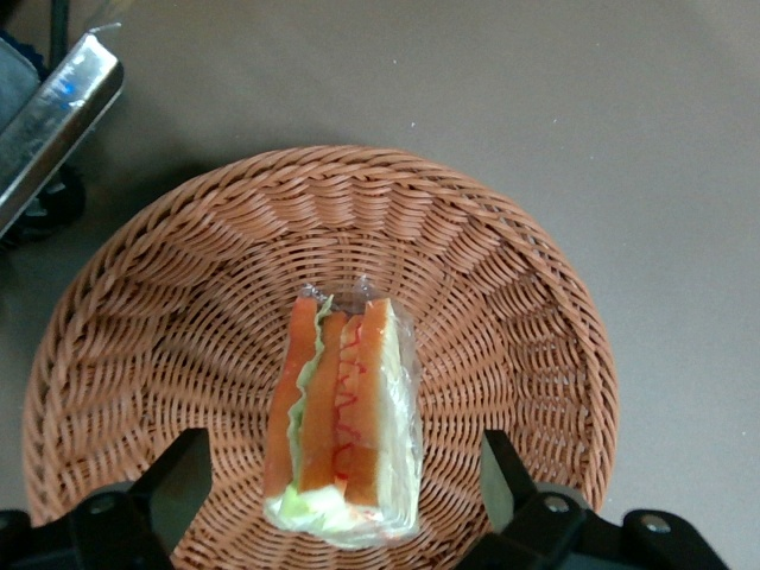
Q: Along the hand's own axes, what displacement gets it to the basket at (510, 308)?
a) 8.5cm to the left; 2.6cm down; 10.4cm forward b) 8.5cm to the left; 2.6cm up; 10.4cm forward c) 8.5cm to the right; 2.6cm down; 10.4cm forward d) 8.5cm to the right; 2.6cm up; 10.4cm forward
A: d)
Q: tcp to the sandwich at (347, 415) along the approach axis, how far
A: 1.1cm
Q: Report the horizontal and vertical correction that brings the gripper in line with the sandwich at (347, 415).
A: 0.1cm to the left; 0.4cm up
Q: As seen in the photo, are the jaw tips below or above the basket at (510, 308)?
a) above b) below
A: b)
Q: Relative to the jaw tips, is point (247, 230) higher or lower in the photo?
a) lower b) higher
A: b)
